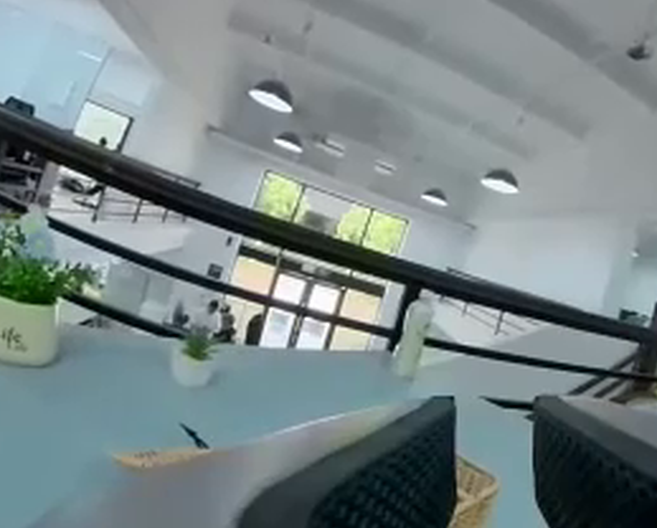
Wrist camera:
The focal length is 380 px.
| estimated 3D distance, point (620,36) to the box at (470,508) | 4.16 meters. |
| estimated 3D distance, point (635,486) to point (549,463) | 0.03 meters. |
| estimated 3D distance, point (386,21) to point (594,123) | 3.14 meters. |
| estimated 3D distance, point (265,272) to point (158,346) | 7.24 meters. |
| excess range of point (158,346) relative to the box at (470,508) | 0.38 meters. |
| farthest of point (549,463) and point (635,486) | Point (549,463). |
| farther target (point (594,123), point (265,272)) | Point (265,272). |
